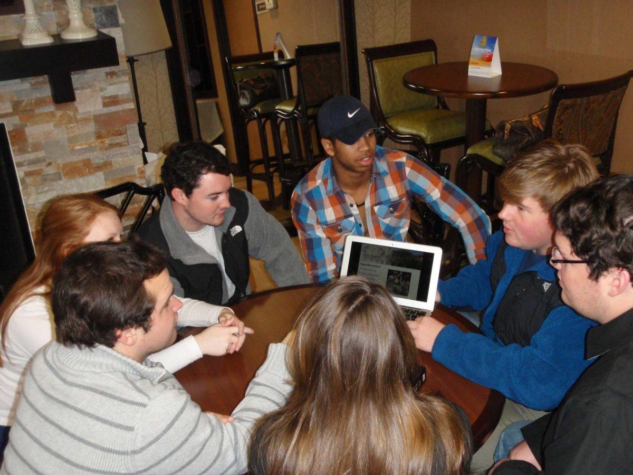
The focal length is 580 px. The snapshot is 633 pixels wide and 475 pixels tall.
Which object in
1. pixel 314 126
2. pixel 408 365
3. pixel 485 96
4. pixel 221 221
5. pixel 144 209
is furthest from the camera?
pixel 314 126

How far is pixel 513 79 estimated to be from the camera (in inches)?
128

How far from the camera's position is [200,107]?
3506 millimetres

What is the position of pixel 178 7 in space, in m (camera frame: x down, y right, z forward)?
(-1.29, -0.77, 3.25)

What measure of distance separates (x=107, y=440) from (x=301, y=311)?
40cm

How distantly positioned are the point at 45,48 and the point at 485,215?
1.86 metres

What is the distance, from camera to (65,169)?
265cm

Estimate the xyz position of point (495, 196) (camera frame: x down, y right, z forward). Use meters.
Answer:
(-0.28, 1.22, 3.95)

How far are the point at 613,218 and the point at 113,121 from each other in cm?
226

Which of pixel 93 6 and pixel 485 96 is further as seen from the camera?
pixel 485 96

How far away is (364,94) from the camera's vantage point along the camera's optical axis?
4242 mm

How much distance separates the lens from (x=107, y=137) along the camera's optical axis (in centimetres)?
271

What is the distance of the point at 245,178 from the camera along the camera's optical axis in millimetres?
3824

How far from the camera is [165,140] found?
3.47m

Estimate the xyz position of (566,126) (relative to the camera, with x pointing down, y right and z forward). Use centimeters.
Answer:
(-53, 119, 275)

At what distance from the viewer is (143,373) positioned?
1154mm

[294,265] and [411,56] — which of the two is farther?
[411,56]

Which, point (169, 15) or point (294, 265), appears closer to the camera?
point (294, 265)

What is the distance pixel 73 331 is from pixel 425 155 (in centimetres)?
272

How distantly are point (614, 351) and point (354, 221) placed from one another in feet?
4.05

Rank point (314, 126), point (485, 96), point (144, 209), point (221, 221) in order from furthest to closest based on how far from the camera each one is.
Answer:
point (314, 126) → point (485, 96) → point (144, 209) → point (221, 221)

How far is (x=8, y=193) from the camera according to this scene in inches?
84.3

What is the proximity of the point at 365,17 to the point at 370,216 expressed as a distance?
2.38 m
